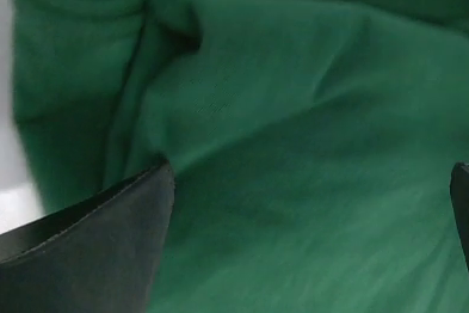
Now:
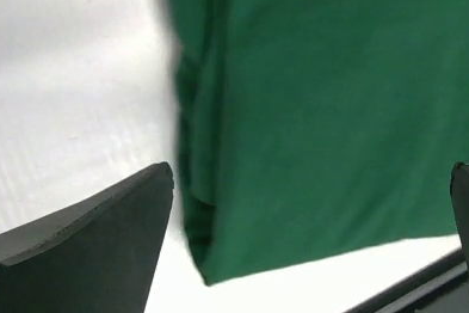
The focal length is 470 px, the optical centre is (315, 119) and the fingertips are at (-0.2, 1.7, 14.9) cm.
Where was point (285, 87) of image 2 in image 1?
[214, 297]
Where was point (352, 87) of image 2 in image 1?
[316, 276]
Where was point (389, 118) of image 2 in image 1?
[364, 299]
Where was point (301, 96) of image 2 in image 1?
[237, 303]
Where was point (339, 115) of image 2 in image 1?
[292, 312]
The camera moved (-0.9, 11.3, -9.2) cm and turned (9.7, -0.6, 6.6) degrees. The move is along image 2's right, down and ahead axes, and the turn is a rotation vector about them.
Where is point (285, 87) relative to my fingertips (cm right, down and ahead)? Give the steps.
In image 1: (214, 297)
Lens distortion: small
Corrected for the turn = (214, 297) rotated by (-9.7, 0.6, -6.6) degrees = (238, 406)
Parallax in y = 406 − 87 = 319 px
Pixels from centre = 406 − 119 = 287 px
Depth = (focal length × move down − pixels from centre × move ahead) / parallax = (470 × 11.3 − 287 × (-9.2)) / 319 = (5311 − (-2640.4)) / 319 = 7951.4 / 319 = 24.9 cm
Right of the camera = (x − centre x) × depth / focal length = (285 − 315) × 24.9 / 470 = -1.6 cm
Down from the camera = (y − centre y) × depth / focal length = (87 − 119) × 24.9 / 470 = -1.7 cm
Offset = (right, down, depth) − fingertips = (-1.6, -1.7, 24.9) − (-0.2, 1.7, 14.9) = (-1.4, -3.4, 10.0) cm
Between the fingers? no
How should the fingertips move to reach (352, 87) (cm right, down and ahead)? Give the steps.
In image 1: (316, 276)
Lens distortion: small
Corrected for the turn = (316, 276) rotated by (-9.7, 0.6, -6.6) degrees = (345, 369)
Parallax in y = 369 − 87 = 282 px
Pixels from centre = 369 − 119 = 250 px
Depth = (focal length × move down − pixels from centre × move ahead) / parallax = (470 × 11.3 − 250 × (-9.2)) / 282 = (5311 − (-2300)) / 282 = 7611 / 282 = 27.0 cm
Right of the camera = (x − centre x) × depth / focal length = (352 − 315) × 27.0 / 470 = 2.1 cm
Down from the camera = (y − centre y) × depth / focal length = (87 − 119) × 27.0 / 470 = -1.8 cm
Offset = (right, down, depth) − fingertips = (2.1, -1.8, 27.0) − (-0.2, 1.7, 14.9) = (2.3, -3.5, 12.1) cm
Between the fingers? no
